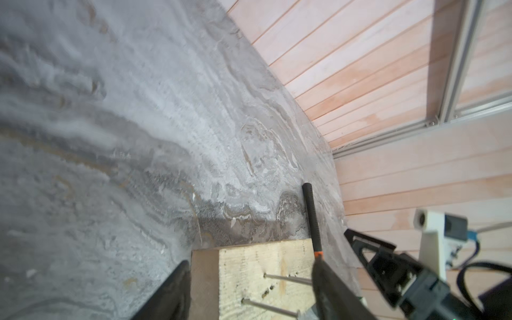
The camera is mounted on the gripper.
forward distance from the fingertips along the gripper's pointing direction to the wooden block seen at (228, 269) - 3.2 centimeters.
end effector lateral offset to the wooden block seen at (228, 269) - Left 1.9 centimeters.
